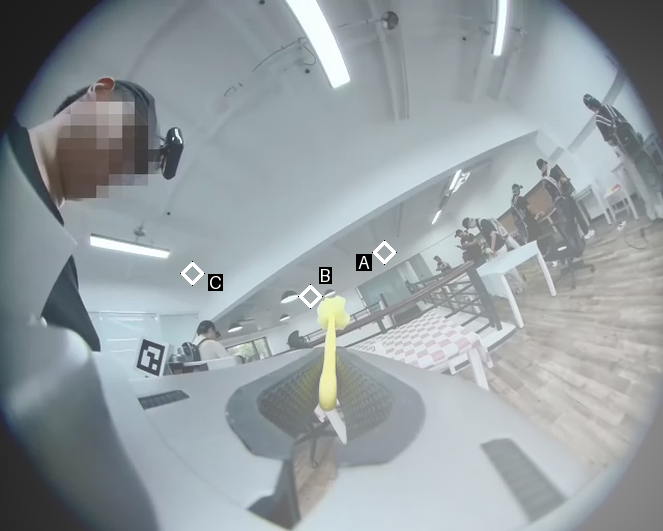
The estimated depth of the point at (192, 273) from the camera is 2.49 metres.
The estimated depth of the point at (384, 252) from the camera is 5.87 metres.
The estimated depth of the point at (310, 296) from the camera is 6.71 metres.
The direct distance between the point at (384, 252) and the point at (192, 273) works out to 5.95 metres.
